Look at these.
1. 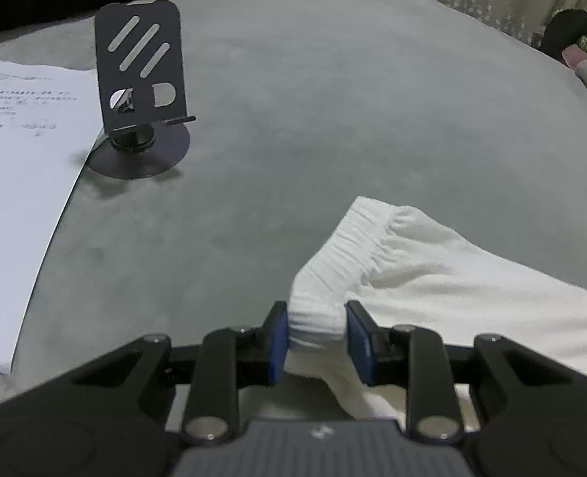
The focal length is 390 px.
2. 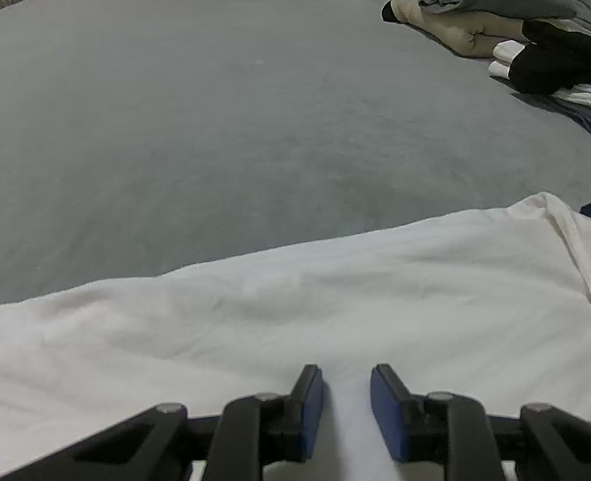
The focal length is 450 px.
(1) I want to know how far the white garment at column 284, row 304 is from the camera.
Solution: I'd say 17.6 cm.
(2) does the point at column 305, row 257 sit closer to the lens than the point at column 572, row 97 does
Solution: yes
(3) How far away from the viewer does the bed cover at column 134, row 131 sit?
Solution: About 30.7 cm from the camera.
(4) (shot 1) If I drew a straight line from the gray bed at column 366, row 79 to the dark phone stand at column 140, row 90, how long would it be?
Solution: 30.9 cm
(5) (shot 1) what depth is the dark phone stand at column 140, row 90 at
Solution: Somewhere near 21.4 cm.
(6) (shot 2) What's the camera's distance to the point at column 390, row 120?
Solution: That's 31.2 cm.
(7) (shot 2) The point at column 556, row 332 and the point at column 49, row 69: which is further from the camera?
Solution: The point at column 49, row 69, it's more distant.
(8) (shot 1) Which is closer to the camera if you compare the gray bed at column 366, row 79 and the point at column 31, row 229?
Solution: That's the point at column 31, row 229.
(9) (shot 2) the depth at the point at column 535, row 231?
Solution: Somewhere near 20.1 cm.
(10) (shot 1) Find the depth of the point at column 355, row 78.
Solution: Roughly 43.5 cm from the viewpoint.
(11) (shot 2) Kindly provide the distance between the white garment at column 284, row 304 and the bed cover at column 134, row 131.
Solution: 20.5 cm or so.
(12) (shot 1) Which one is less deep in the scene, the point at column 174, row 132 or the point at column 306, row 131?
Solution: The point at column 174, row 132 is closer to the camera.
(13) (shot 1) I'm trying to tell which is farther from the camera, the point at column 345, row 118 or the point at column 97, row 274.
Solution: My answer is the point at column 345, row 118.
